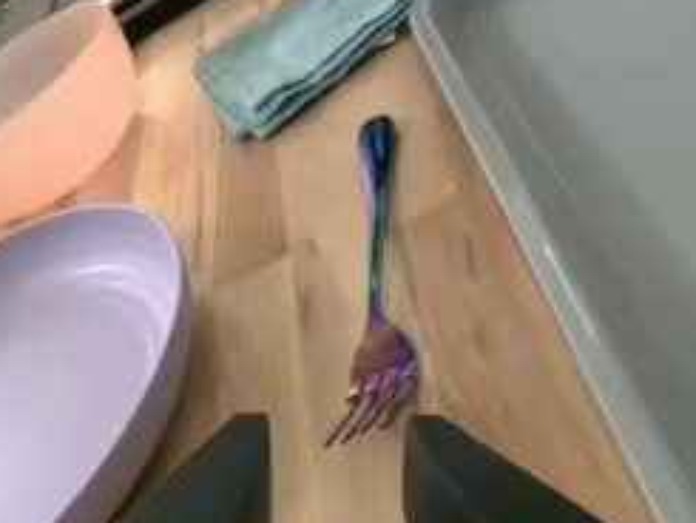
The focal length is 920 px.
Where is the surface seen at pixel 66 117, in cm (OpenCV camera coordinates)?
(-16.8, -8.5, 53.8)

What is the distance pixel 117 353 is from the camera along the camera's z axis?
384mm

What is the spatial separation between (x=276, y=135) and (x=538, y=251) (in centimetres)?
22.4

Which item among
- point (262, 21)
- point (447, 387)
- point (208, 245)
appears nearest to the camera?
point (447, 387)

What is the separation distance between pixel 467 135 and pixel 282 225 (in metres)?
0.097

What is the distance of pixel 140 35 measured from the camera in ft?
2.355

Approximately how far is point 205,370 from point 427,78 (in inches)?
6.98

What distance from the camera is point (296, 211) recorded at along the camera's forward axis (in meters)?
0.404

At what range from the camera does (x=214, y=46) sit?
1.965 ft

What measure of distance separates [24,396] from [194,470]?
1.123 feet

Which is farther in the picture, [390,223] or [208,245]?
[208,245]

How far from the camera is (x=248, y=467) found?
8.8cm

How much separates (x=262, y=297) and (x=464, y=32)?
0.549ft

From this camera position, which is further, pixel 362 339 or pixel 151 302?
pixel 151 302

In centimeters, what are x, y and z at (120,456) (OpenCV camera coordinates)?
(-7.5, 6.4, 29.6)

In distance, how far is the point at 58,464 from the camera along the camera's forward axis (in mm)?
345

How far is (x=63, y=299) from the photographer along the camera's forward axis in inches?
17.41

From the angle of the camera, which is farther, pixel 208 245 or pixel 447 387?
pixel 208 245

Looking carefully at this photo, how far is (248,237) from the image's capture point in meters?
0.411

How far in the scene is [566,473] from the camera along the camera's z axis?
0.786ft

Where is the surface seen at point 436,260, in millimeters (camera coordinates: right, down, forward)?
(30, 0, 332)

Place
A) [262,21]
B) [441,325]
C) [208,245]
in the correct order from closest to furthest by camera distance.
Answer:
[441,325]
[208,245]
[262,21]

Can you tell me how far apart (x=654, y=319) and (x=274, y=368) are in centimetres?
13.4
